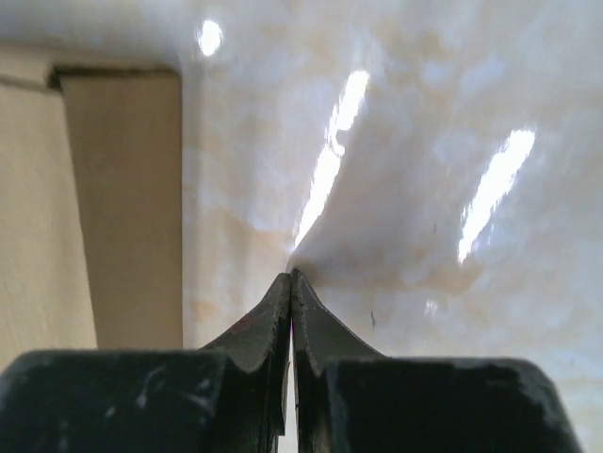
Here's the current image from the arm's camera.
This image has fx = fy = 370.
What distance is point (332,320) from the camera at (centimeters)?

roughly 9.5 cm

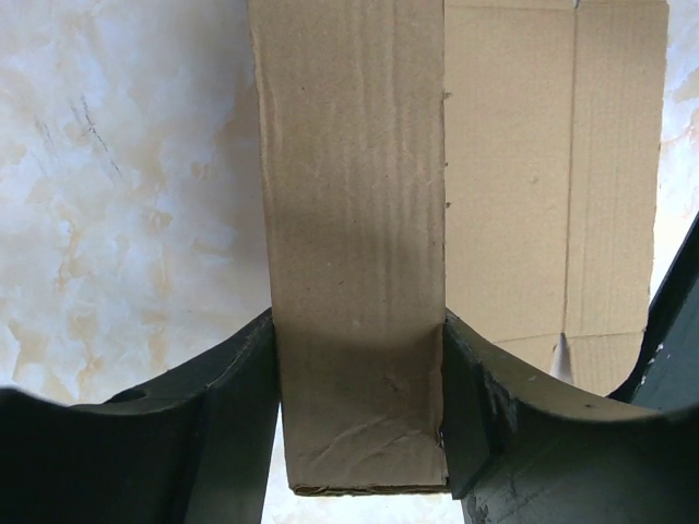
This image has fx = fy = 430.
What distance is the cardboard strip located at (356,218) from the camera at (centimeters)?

roughly 11.5 cm

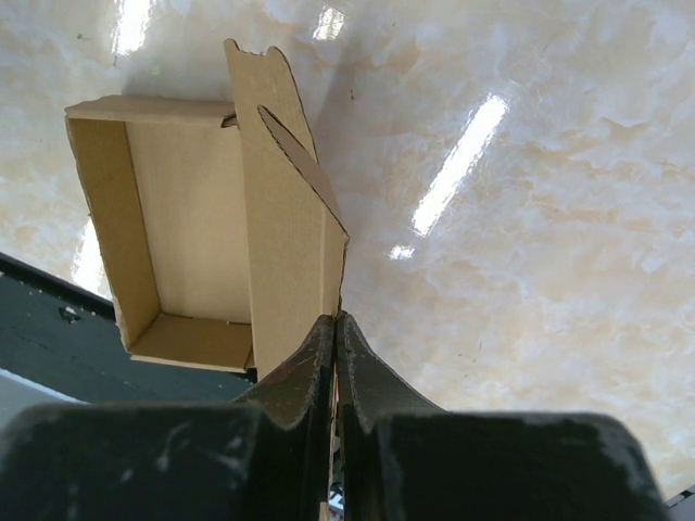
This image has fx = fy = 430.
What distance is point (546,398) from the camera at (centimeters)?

roughly 36.8 cm

